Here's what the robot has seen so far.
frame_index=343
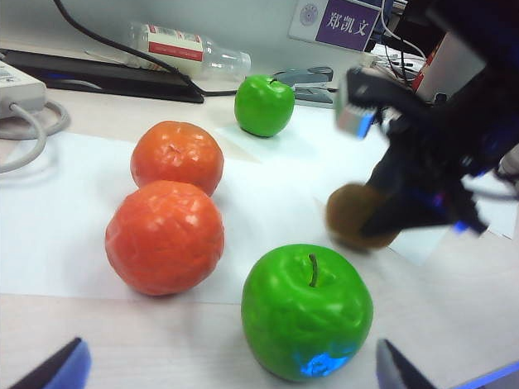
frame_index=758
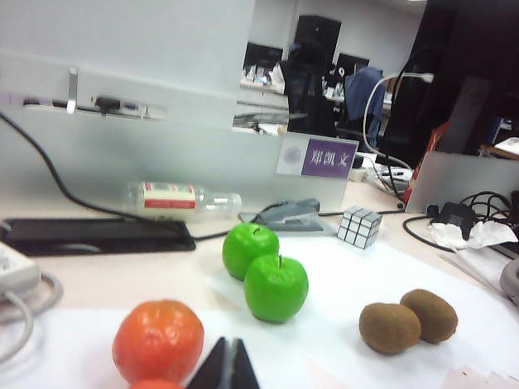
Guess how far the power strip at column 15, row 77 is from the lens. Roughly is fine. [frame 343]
about 37 cm
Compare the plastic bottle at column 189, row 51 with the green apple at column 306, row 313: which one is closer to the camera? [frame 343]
the green apple
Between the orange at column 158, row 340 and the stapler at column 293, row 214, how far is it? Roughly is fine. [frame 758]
about 42 cm
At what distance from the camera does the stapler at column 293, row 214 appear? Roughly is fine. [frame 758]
about 70 cm
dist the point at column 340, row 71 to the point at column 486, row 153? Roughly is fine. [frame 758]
about 551 cm
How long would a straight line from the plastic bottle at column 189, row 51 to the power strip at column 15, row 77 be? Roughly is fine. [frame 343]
about 27 cm
